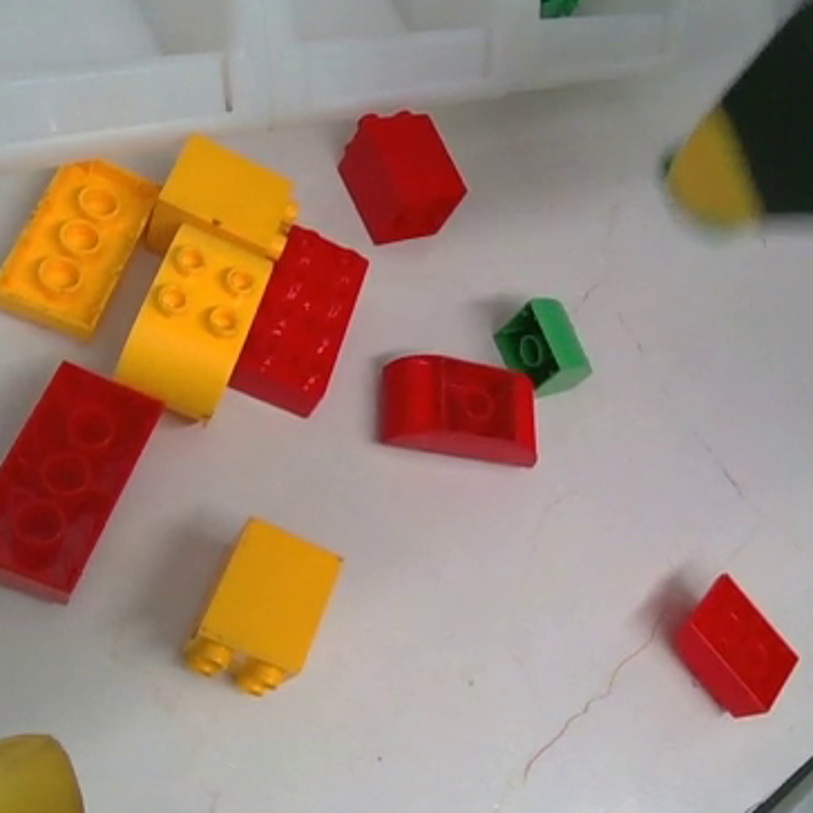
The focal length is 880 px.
After turning this image a quarter turn counterclockwise, is the green lego seen at (x=539, y=347) below or above the red lego seen at (x=30, y=537)?

above

Pulling the red lego seen at (x=30, y=537) toward the side edge of the photo it's closest to: left or right?

left

If this photo were mirrored top-to-bottom, would the yellow brick seen at (x=59, y=275) appear on the left or right of the green lego seen at (x=539, y=347)?

left

Which way should the camera pan to bring the yellow brick seen at (x=59, y=275) to the centre of the view, left or right?

left

Suppose a depth-based mist overlay is applied to the picture. Which of the red lego seen at (x=30, y=537) or the green lego seen at (x=539, y=347) would be hidden more by the mist?

the green lego

